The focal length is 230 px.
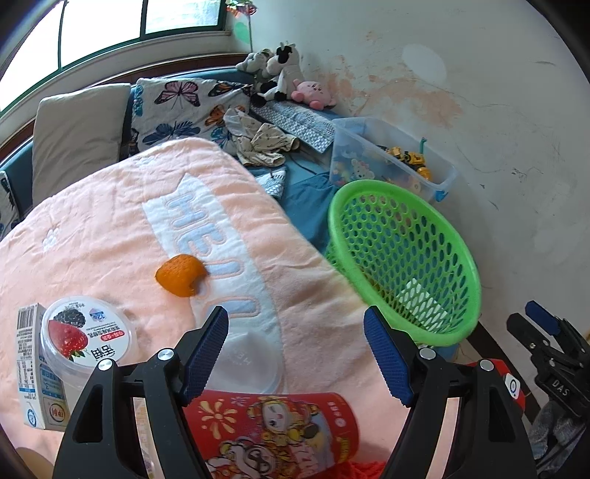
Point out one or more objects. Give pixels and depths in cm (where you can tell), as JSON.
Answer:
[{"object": "red cup", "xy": [272, 431], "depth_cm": 8.7}, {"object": "yogurt tub", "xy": [82, 337]}, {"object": "pink towel", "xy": [110, 235], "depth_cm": 21.2}, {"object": "white carton", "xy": [34, 368]}, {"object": "orange peel", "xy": [181, 275], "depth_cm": 17.5}, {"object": "clear lid", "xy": [252, 364]}]

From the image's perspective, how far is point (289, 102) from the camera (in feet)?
3.034

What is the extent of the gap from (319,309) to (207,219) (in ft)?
0.534

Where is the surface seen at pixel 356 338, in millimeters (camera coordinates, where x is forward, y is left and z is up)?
(187, -56, -78)

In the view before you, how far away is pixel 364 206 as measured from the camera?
1.161ft

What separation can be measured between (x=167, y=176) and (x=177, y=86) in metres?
0.791

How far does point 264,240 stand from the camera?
24.2 centimetres

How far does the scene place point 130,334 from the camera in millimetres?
139

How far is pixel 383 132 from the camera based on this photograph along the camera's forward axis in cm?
81.4

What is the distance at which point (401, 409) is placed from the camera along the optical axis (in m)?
0.149

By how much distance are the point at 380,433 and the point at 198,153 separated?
1.461 ft

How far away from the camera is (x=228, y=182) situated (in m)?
0.294

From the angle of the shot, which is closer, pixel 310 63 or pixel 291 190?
pixel 291 190

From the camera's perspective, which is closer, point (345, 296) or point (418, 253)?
point (345, 296)

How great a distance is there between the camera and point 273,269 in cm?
22.2

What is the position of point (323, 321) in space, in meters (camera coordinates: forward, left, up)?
(0.194, -0.027, -0.063)

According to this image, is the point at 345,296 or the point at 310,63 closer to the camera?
the point at 345,296

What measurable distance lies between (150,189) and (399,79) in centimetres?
93.3
